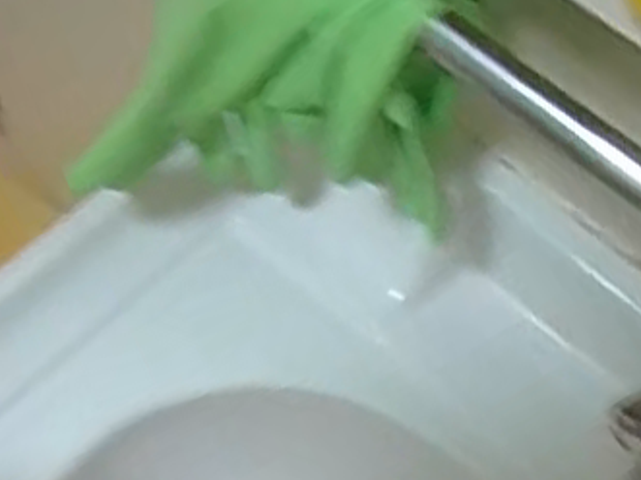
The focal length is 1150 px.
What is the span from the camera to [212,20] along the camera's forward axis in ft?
1.561

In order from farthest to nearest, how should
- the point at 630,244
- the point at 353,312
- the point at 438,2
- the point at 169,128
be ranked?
the point at 353,312
the point at 630,244
the point at 169,128
the point at 438,2

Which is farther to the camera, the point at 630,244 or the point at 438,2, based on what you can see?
the point at 630,244

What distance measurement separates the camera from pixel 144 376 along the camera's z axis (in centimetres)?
61.0

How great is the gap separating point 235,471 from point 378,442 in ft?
0.274

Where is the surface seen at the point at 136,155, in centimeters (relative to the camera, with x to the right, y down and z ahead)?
(-8.6, -3.9, 53.6)

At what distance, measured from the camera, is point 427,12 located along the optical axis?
0.428m

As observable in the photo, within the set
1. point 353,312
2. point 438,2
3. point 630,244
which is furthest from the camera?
point 353,312

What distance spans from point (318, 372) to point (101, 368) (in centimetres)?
12.1

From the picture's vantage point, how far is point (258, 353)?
63.4 centimetres

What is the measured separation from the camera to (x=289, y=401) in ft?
2.064

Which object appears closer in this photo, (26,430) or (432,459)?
(26,430)

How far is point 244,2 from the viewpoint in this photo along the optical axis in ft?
1.527

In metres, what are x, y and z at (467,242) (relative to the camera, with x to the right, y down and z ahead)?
(0.080, 0.002, 0.629)

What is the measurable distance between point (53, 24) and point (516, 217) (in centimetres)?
102.5

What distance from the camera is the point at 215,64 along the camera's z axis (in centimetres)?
48.9

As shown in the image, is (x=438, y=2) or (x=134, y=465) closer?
(x=438, y=2)

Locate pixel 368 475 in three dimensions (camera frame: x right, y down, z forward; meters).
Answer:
(0.028, 0.137, 0.667)

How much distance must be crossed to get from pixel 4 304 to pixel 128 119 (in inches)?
5.59

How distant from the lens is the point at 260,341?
63.5 cm

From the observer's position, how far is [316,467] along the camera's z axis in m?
0.656

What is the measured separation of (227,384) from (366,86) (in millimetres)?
229

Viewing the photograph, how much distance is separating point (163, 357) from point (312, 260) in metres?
0.099
